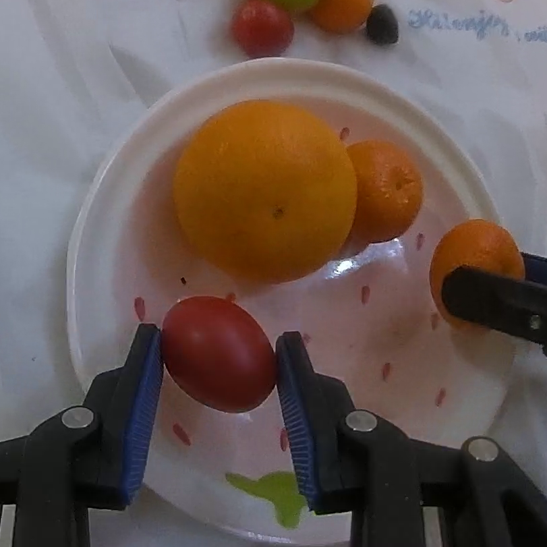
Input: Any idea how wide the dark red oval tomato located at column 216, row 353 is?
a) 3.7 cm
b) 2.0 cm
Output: a)
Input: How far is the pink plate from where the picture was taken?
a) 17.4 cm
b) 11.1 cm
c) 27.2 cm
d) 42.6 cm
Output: a)
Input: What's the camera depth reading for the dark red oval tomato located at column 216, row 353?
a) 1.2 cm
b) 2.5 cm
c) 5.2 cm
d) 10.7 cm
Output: d)
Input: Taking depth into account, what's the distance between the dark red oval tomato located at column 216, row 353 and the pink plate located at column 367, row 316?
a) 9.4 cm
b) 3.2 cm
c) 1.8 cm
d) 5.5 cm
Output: a)
